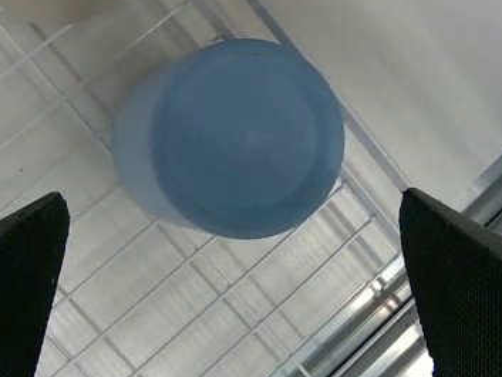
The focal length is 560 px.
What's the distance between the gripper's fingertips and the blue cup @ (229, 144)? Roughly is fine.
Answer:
Around 0.02m to the blue cup @ (229, 144).
